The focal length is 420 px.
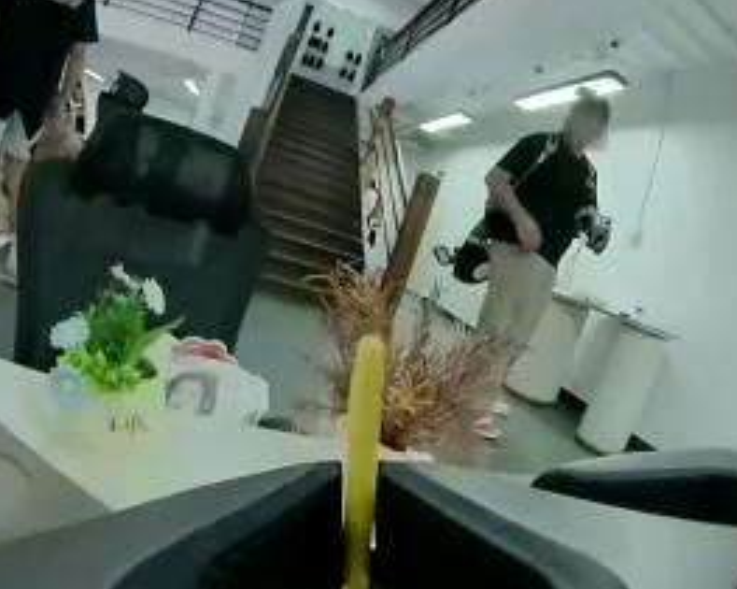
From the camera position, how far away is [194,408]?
2.664ft

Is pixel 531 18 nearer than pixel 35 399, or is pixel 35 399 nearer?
pixel 35 399

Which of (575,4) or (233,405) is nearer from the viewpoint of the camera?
(233,405)

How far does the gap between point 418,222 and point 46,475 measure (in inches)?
121.81

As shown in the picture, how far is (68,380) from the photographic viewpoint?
11.05 inches

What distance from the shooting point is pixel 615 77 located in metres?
2.319

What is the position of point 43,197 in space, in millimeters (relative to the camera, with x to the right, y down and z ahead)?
(-584, -163, 636)

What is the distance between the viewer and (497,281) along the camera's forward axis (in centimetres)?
218.8

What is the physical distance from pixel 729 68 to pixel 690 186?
85.5 cm

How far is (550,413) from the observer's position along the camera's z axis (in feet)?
8.759

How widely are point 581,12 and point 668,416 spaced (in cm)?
260.3

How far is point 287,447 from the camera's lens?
0.530 metres

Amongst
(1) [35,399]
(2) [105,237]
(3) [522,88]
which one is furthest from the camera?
(3) [522,88]

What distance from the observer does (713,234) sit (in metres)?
2.107

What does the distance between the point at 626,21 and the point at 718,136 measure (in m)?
0.950

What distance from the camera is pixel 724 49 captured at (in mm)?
1936

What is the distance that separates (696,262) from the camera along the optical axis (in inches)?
86.55

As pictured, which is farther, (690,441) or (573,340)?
(573,340)

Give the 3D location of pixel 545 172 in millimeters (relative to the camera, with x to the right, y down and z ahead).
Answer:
(868, -588, 1923)

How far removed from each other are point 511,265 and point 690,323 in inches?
48.27

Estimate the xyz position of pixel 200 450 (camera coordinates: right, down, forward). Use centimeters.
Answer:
(-19.0, 18.0, 45.6)

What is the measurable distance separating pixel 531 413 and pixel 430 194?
1.731 m

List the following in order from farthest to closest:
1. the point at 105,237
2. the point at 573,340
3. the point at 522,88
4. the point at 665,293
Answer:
the point at 522,88
the point at 573,340
the point at 665,293
the point at 105,237
